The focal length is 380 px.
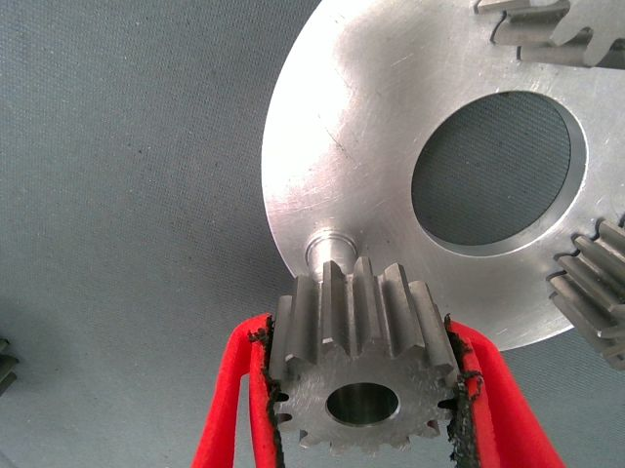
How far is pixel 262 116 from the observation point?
10.9 centimetres

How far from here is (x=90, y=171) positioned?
0.116 m

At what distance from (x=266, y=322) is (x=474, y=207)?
0.077 metres

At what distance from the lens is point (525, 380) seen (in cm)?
16.4

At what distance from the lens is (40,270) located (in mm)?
132

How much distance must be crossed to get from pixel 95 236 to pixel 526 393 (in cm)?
18.5

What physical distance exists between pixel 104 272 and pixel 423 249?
11.0 cm

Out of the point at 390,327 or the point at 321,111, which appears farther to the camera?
the point at 321,111

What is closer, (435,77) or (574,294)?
(435,77)

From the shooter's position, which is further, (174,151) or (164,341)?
(164,341)

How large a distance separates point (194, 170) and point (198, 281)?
41 mm

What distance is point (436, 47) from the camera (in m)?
0.096

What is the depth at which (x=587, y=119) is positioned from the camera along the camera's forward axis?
10.6 centimetres

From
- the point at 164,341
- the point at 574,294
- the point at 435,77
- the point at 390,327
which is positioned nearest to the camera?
the point at 390,327

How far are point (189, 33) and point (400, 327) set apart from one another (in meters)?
0.090

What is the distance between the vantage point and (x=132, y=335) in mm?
146

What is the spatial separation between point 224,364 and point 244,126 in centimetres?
6.6

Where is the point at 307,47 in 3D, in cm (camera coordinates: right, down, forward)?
(-0.3, -4.9, 9.6)

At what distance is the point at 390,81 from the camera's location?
0.328 feet

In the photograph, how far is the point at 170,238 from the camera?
0.127m

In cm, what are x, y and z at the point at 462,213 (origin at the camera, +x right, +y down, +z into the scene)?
(4.7, -0.8, 12.4)

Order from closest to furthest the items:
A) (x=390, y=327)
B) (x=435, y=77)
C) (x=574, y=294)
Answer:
(x=390, y=327)
(x=435, y=77)
(x=574, y=294)

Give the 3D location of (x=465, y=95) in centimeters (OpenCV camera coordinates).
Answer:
(3.9, -3.9, 10.2)
